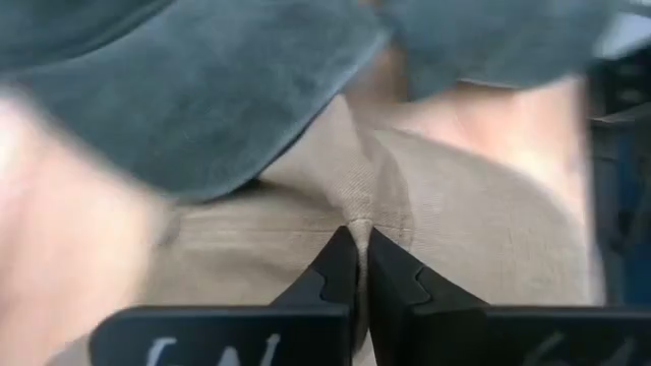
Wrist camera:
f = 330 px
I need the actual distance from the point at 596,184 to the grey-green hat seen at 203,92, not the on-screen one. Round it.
26 centimeters
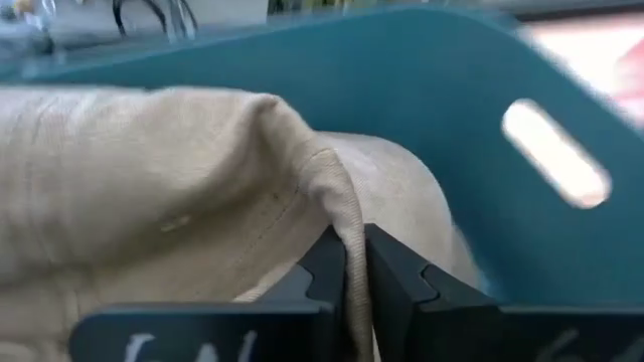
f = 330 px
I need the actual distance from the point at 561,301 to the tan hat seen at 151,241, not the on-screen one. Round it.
20 centimeters
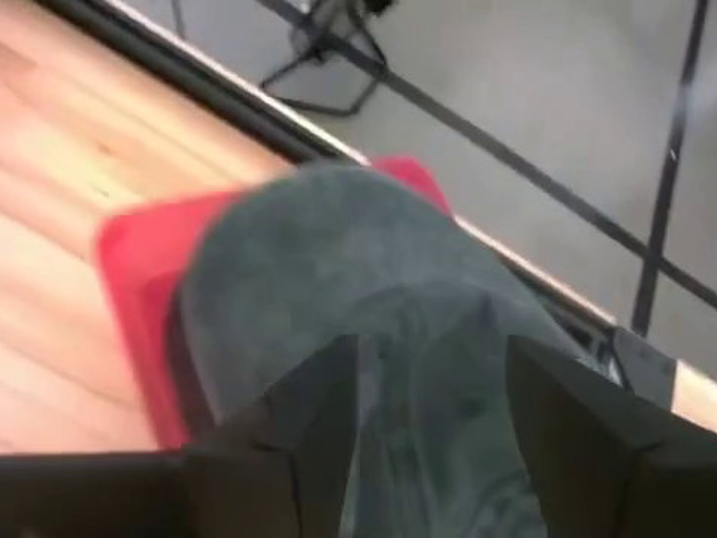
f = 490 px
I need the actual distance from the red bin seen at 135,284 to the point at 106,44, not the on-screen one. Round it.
20 centimeters
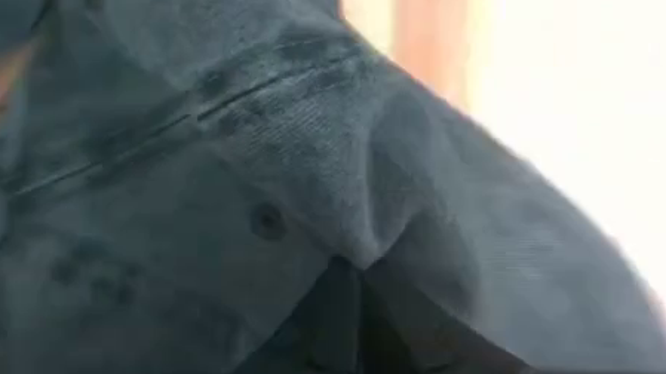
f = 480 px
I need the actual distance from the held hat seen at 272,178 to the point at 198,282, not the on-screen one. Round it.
3 centimeters
